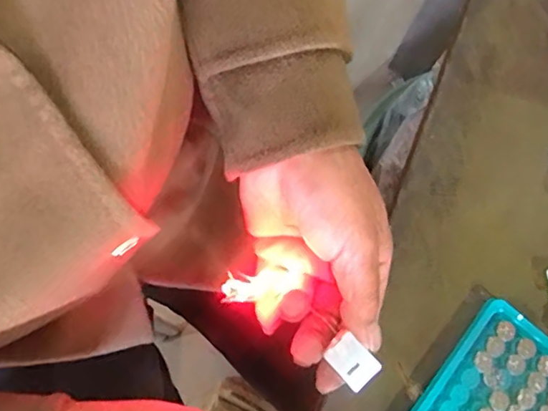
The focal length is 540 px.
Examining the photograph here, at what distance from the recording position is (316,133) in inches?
9.83

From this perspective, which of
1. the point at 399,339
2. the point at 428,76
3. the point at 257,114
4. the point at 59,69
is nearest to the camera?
the point at 59,69

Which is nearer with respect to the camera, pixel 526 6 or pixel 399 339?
pixel 399 339

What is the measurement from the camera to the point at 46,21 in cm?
19.2

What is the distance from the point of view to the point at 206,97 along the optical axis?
11.06 inches

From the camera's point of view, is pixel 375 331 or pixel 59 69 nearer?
pixel 59 69

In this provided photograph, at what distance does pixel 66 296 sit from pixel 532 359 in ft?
0.84

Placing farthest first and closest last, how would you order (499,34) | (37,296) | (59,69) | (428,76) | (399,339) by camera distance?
1. (428,76)
2. (499,34)
3. (399,339)
4. (37,296)
5. (59,69)

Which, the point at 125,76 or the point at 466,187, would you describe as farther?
the point at 466,187

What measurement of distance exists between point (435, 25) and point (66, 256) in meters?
0.81

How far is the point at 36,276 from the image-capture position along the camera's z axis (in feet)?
0.72

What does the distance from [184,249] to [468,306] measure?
199mm

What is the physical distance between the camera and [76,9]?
0.19 metres

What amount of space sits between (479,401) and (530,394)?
0.03m

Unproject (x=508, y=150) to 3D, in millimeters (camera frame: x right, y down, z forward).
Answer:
(153, -36, 345)

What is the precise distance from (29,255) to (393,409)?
217 millimetres

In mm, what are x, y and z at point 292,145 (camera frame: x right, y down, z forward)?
(9, -28, 251)

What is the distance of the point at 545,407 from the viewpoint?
11.99 inches

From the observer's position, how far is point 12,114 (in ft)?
0.66

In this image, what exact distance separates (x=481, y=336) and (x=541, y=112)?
15.6cm

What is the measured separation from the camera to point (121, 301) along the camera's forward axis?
0.34 m

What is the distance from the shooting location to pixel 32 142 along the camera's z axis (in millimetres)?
206

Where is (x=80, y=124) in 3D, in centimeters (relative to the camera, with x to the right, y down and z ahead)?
(-7.4, -3.1, 20.8)
